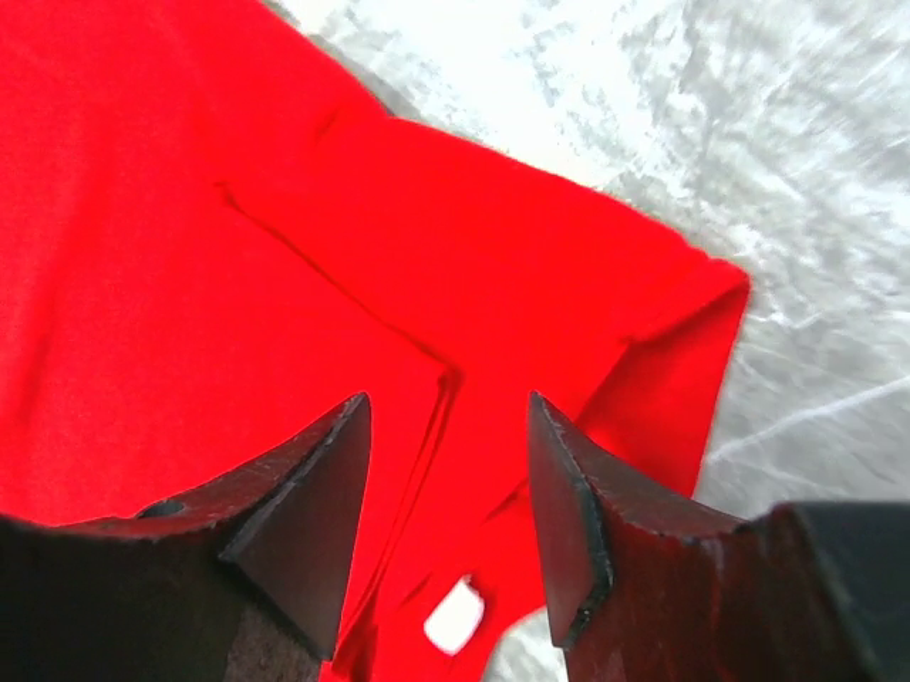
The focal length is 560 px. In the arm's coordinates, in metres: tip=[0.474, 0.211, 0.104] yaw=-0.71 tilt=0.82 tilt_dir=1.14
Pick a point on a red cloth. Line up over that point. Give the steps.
Red cloth: at (242, 249)
Going straight down, the gripper lands at: (511, 365)
Gap right in the picture: about -0.125 m
Gap up in the picture: about 0.049 m
Picture right, in the arm's axes = (cos(yaw), sin(yaw)) = (cos(-0.71), sin(-0.71)) = (0.758, -0.652)
Picture up, in the arm's axes = (-sin(yaw), cos(yaw)) = (0.652, 0.758)
Move = gap right * picture right + gap up * picture up = -0.125 * (0.758, -0.652) + 0.049 * (0.652, 0.758) = (-0.063, 0.119) m
Goal = tip + move = (0.474, 0.211) + (-0.063, 0.119) = (0.411, 0.330) m
Distance to move = sqrt((-0.063)^2 + 0.119^2) = 0.135 m
Lined up before moving (within 0.02 m)? 0.135 >= 0.02, so no
